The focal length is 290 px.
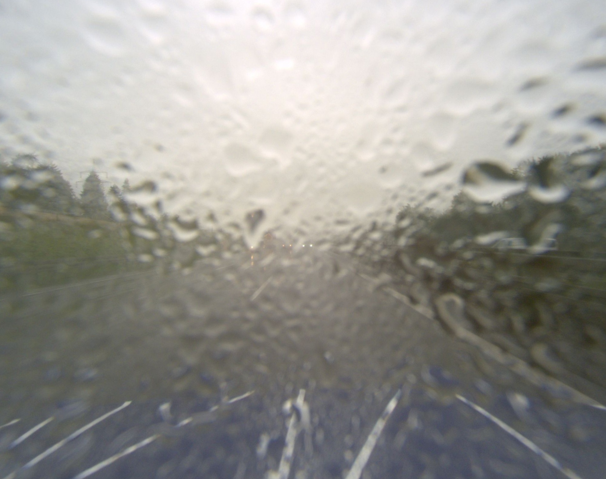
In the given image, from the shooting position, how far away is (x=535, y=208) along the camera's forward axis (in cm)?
3625

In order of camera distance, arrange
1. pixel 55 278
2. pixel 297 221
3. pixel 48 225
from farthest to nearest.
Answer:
1. pixel 48 225
2. pixel 55 278
3. pixel 297 221

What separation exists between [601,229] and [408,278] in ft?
101

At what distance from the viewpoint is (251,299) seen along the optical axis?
8435 millimetres

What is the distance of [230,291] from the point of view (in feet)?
32.3

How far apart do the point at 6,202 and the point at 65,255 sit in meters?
88.0

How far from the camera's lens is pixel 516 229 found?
40.0 meters

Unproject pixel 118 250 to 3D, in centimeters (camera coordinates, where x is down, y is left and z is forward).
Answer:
(95, 1538, 2434)

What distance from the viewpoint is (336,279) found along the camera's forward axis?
34.4 feet

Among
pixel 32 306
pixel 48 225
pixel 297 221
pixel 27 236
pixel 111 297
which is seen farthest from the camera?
pixel 48 225

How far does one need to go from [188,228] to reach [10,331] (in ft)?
158

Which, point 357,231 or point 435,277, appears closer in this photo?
point 357,231

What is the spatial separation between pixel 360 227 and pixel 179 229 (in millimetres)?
44715

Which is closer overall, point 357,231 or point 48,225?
point 357,231

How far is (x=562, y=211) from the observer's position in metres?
33.6

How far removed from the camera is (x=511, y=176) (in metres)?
41.1

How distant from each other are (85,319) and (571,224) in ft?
141

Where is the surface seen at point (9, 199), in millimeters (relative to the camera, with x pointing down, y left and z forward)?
(-10624, 79105, 78901)

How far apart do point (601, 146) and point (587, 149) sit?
1.68 meters

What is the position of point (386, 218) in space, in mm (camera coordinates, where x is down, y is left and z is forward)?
(-203, -814, 2855)

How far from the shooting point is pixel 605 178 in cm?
2940

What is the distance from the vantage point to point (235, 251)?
4821 centimetres

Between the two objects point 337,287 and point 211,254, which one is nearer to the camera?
point 337,287
